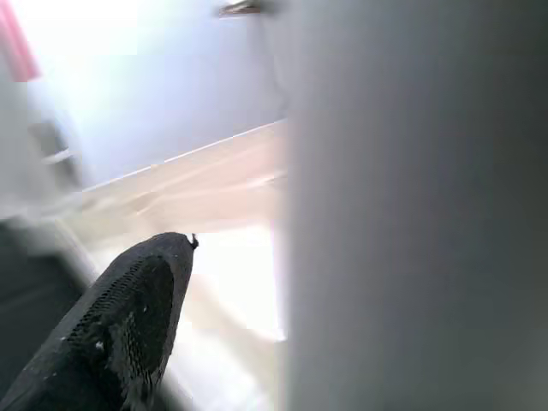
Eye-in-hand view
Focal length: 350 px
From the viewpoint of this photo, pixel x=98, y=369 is 6.1 centimeters away.
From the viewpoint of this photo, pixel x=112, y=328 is 6.3 centimeters away.
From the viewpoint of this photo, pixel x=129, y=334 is 6.7 centimeters away.
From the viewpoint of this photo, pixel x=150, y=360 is 7.2 centimeters away.
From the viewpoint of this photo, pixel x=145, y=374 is 7.0 centimeters away.
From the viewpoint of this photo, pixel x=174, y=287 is 8.4 centimeters away.
